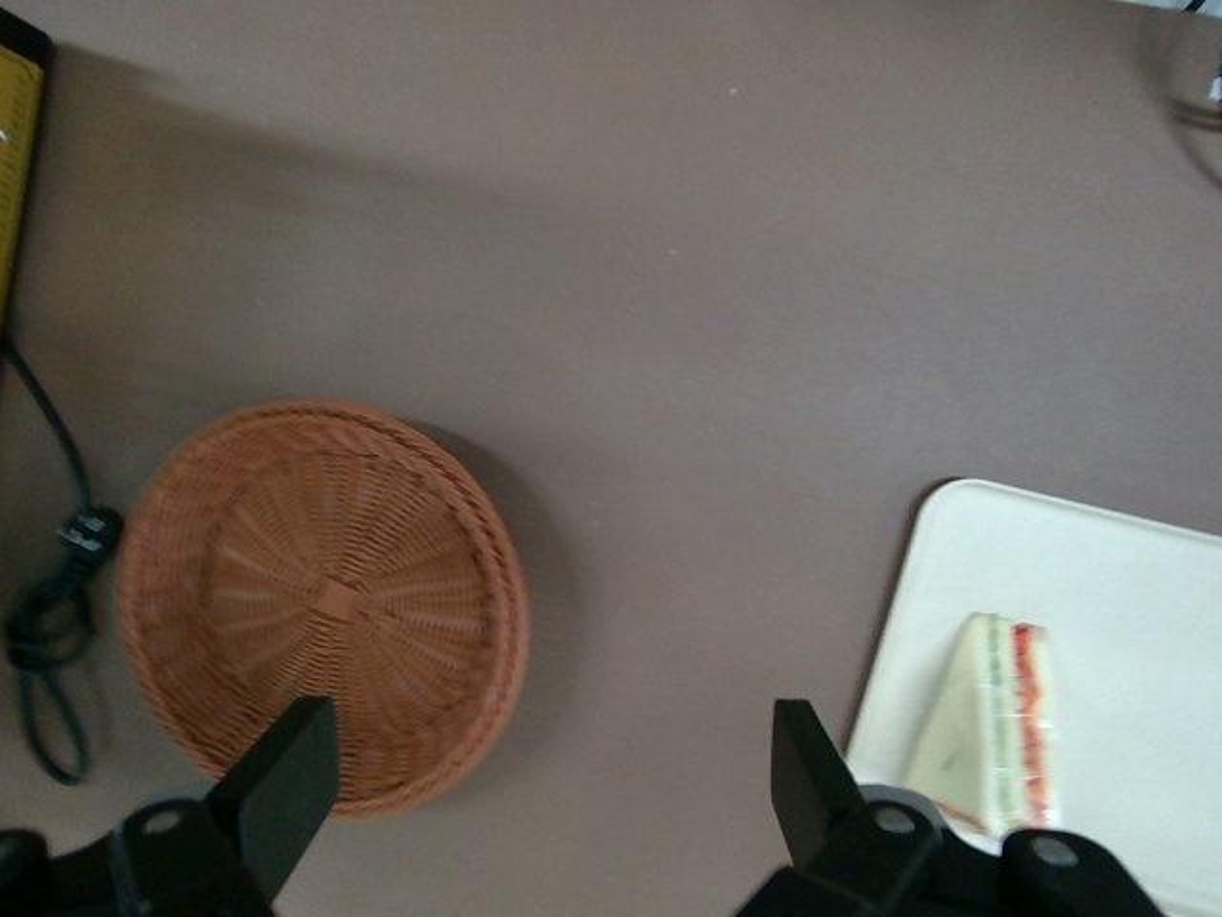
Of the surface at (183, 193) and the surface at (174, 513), the surface at (174, 513) is higher.
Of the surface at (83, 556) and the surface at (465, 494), the surface at (465, 494) is higher.
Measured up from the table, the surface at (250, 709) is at 0.7 in.
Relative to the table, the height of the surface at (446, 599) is 0.7 in.
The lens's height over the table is 20.5 in.
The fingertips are 14.4 in off the table.
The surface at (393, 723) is 0.8 in above the table.
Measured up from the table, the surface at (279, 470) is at 0.6 in.
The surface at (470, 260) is 0.0 in above the table.
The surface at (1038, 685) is 1.4 in above the table.
